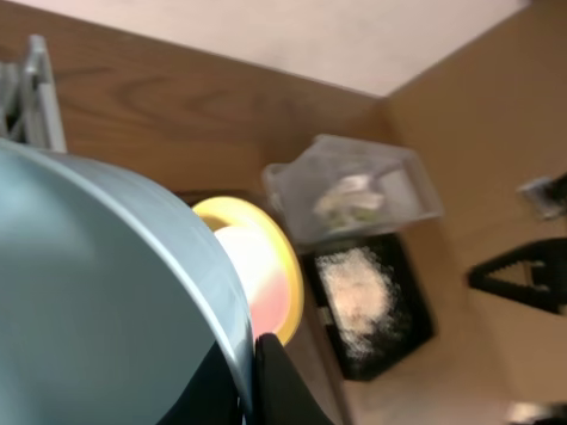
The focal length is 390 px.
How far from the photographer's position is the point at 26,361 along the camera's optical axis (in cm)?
11.5

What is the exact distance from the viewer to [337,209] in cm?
62.4

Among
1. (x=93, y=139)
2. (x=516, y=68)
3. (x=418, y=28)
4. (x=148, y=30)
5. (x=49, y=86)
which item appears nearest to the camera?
(x=49, y=86)

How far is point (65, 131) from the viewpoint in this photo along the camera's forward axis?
1.216ft

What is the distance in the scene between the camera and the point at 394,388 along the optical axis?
0.596 meters

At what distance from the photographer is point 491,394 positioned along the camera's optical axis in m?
0.828

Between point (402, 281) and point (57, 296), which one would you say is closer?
point (57, 296)

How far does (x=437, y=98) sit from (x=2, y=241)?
1028 mm

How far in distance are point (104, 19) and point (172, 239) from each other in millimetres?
494

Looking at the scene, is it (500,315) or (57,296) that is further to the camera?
(500,315)

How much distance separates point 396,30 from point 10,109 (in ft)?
2.266

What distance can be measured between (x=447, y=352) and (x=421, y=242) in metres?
0.232

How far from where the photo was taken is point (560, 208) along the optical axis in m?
0.398

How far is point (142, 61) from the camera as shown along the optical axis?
0.485 metres

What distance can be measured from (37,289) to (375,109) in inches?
38.52

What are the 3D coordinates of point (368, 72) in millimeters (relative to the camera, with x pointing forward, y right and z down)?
(883, 187, -313)

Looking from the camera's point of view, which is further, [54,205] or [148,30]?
[148,30]

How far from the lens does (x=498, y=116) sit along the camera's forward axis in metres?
0.909

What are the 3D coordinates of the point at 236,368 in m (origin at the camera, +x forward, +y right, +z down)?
(0.067, -0.008, 0.027)

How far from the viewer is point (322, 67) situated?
2.573ft

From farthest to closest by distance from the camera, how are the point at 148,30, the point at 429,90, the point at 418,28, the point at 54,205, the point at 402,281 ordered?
the point at 429,90 > the point at 418,28 > the point at 402,281 > the point at 148,30 > the point at 54,205

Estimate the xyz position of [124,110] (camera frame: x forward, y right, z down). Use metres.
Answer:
(0.435, -0.184, -0.118)

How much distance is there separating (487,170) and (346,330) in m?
0.593
